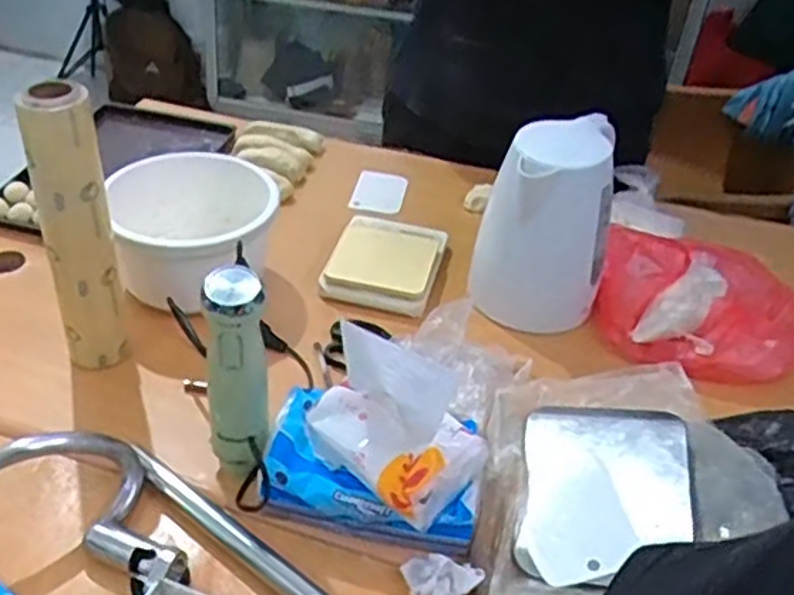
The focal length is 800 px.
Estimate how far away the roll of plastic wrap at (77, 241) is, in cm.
79.0
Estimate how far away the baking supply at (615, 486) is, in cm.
68.4
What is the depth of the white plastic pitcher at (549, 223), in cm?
93.6
